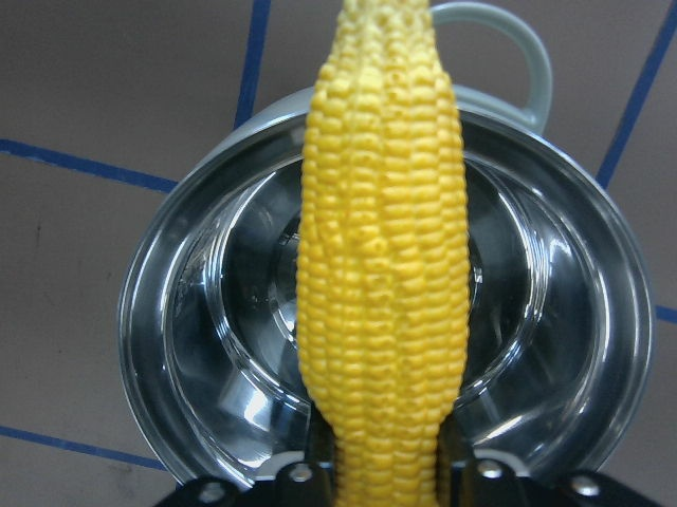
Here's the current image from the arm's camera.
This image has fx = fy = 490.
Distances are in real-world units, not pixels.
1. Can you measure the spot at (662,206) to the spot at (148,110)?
roughly 0.345 meters
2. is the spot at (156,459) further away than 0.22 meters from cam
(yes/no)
yes
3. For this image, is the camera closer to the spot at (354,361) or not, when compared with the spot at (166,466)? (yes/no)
yes
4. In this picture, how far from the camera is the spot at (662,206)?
roughly 0.326 meters
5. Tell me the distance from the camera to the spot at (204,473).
roughly 0.251 meters
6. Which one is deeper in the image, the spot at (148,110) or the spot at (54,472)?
the spot at (54,472)
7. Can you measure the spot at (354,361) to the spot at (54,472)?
roughly 0.429 meters
